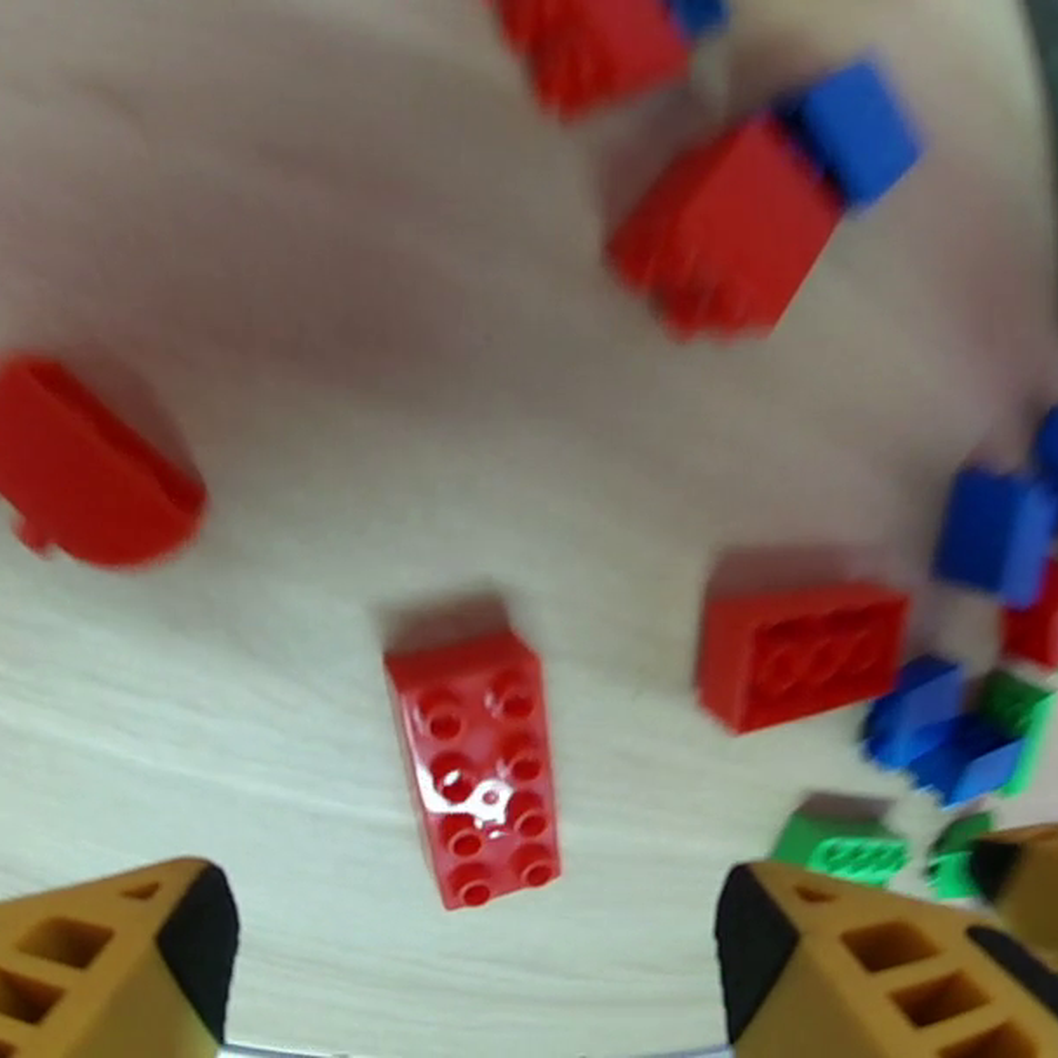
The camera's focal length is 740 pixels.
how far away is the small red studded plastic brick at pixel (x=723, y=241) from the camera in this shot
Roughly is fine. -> It's about 13 centimeters away.
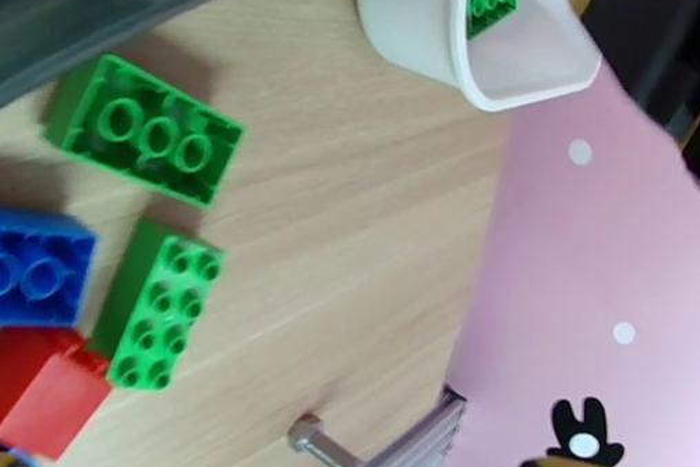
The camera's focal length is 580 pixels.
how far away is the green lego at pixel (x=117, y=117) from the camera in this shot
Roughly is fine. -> It's about 17 centimeters away.
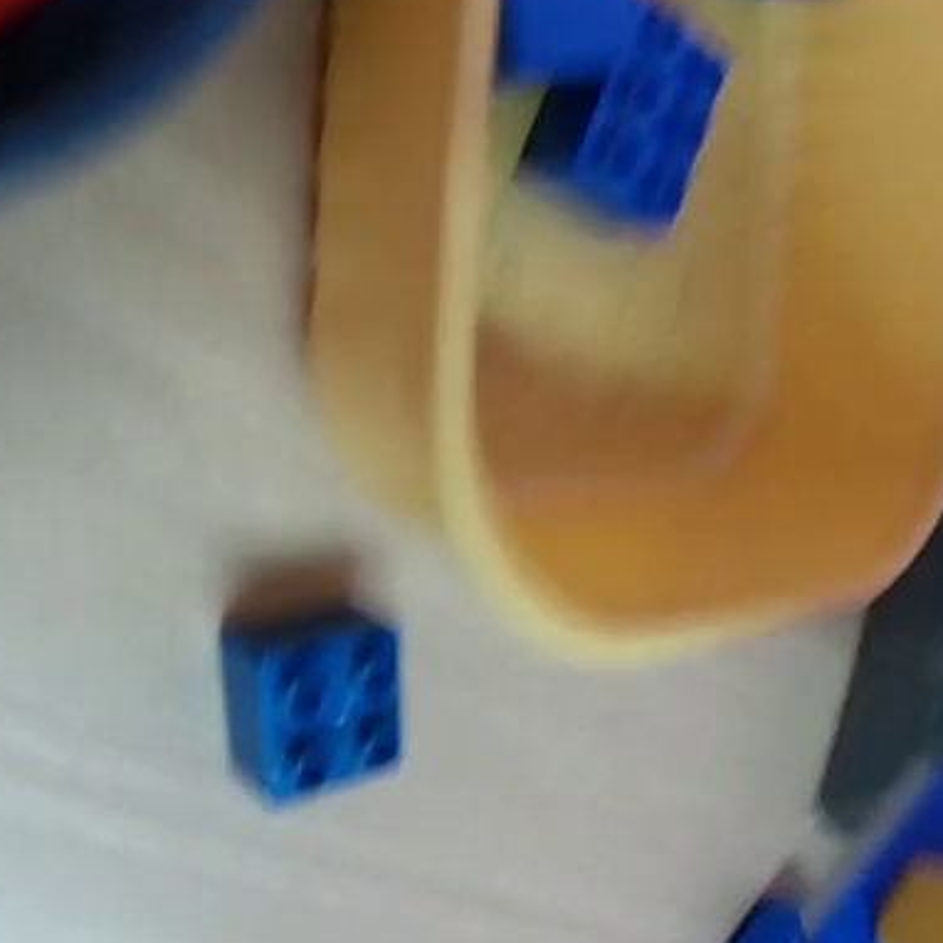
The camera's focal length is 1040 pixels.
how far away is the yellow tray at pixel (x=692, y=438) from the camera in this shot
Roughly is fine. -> It's about 27 centimeters away.
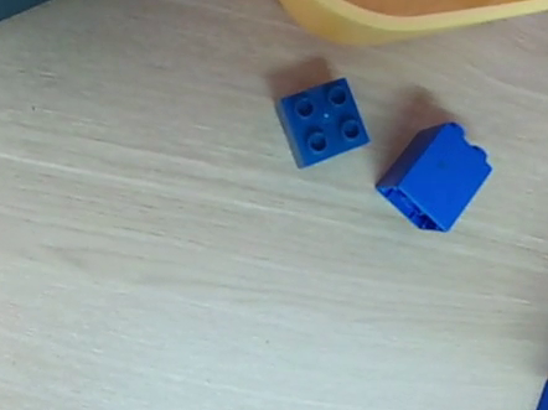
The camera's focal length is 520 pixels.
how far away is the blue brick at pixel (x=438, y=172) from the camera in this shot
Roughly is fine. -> It's about 23 centimeters away.
